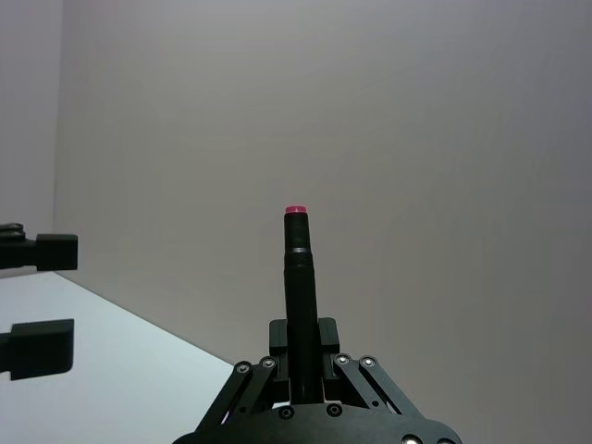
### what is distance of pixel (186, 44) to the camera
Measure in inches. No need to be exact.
Close to 23 inches.

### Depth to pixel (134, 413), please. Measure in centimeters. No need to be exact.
Pixel (134, 413) sits about 47 centimeters away.

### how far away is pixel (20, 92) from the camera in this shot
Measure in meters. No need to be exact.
0.70 meters from the camera.

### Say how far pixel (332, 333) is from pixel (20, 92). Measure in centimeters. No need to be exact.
I'd say 83 centimeters.

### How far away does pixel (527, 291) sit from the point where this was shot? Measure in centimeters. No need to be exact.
Roughly 41 centimeters from the viewpoint.

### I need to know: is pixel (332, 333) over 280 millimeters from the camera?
No.

